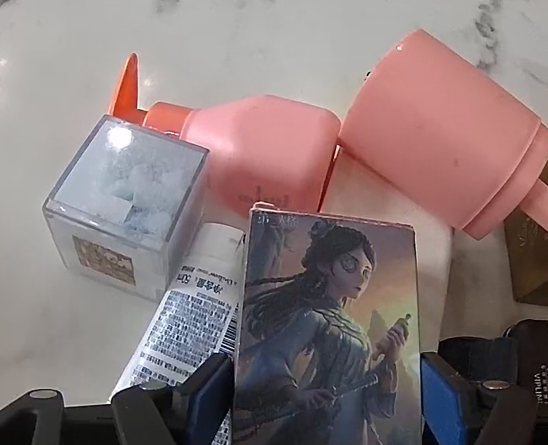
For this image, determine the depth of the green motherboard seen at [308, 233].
green motherboard not visible
How far is the picture box seen at [327, 355] from where the picture was taken?
0.138 m
